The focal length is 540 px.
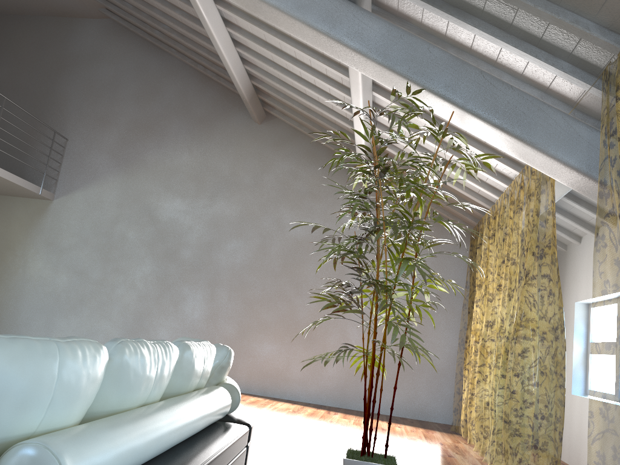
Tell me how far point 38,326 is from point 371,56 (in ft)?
23.0

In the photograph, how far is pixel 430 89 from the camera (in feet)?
11.6

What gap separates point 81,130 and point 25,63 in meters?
1.73

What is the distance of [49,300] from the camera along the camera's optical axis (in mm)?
8318

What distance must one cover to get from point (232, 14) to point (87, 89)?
14.4 ft

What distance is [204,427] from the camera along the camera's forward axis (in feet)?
5.65

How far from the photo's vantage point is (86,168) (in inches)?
343

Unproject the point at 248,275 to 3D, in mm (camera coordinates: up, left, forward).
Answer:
(-647, 919, 8031)

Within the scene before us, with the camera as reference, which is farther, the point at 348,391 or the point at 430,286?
the point at 348,391

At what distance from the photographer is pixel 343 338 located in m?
7.67

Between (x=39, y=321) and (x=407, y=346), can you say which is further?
(x=39, y=321)

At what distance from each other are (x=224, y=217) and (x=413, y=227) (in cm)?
542

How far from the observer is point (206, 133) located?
339 inches

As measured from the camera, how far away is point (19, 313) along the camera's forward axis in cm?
833

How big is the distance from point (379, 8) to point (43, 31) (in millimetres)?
7613

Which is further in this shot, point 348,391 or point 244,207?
point 244,207

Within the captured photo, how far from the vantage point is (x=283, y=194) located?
8235 millimetres

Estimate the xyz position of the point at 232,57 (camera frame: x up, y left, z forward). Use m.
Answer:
(2.18, 0.97, 6.68)

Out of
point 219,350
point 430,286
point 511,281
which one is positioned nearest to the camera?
point 219,350

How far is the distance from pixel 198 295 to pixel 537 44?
19.6 ft

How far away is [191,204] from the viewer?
837 cm

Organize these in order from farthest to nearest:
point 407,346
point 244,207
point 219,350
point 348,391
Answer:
point 244,207
point 348,391
point 407,346
point 219,350

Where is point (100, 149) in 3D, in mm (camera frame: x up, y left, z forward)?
(1349, 3414, 8762)
